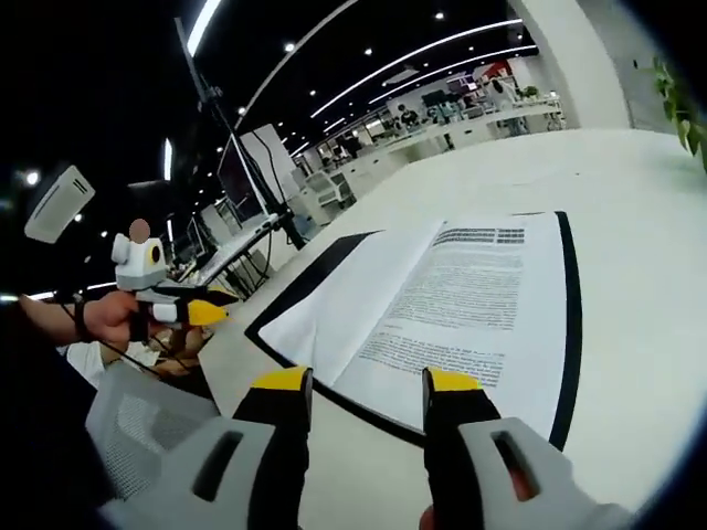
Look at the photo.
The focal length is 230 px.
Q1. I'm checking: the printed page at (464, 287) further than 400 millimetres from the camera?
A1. no

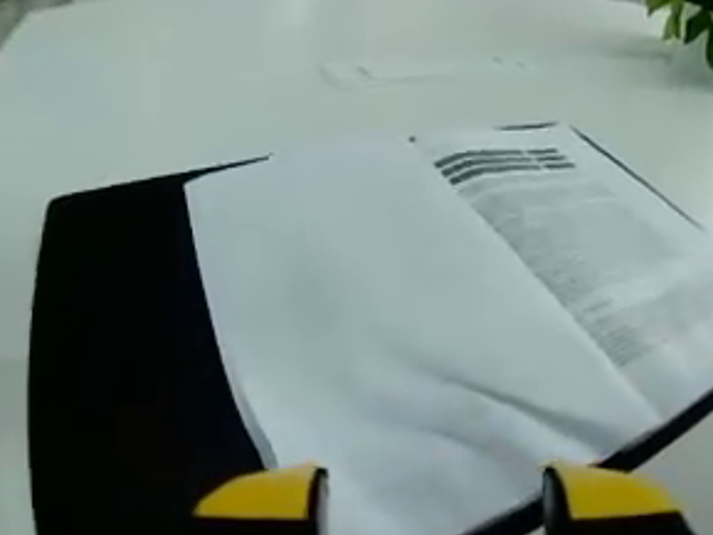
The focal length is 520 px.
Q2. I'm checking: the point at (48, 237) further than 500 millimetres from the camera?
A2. no

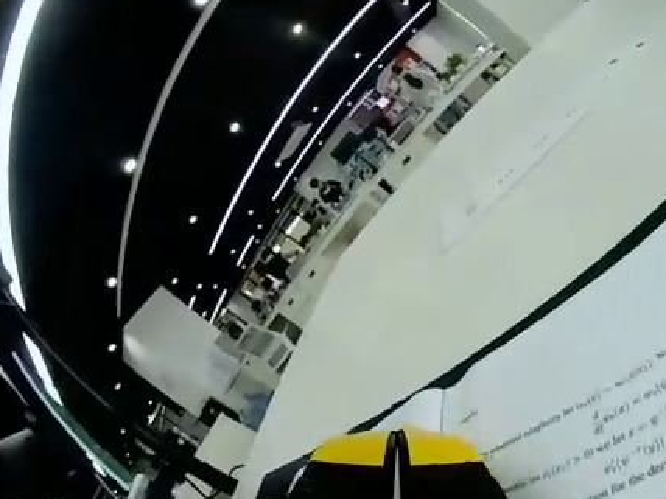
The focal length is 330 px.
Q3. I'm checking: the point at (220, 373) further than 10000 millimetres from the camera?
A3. no

